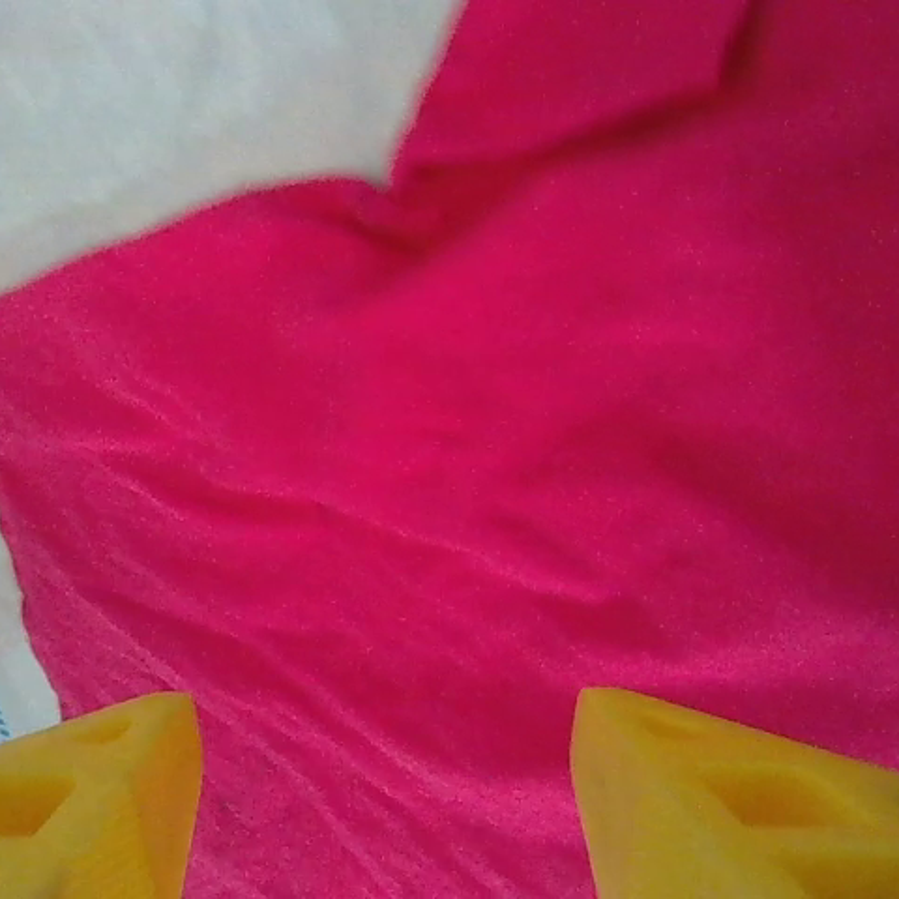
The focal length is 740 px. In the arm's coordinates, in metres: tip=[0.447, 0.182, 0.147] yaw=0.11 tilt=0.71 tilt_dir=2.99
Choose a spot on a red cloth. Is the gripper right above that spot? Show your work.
Red cloth: at (598, 401)
Where the gripper would land: (698, 479)
Offset right in the image: about -0.028 m
Offset up in the image: about 0.016 m
Image right, in the arm's axes = (cos(yaw), sin(yaw)) = (cos(0.11), sin(0.11)) = (0.994, 0.110)
Image up, in the arm's axes = (-sin(yaw), cos(yaw)) = (-0.110, 0.994)
Move = offset right * image right + offset up * image up = -0.028 * (0.994, 0.110) + 0.016 * (-0.110, 0.994) = (-0.030, 0.013) m
Goal = tip + move = (0.447, 0.182) + (-0.030, 0.013) = (0.417, 0.195) m
Distance to move = sqrt((-0.030)^2 + 0.013^2) = 0.033 m
Lined up (within 0.02 m)? 0.033 >= 0.02, so no
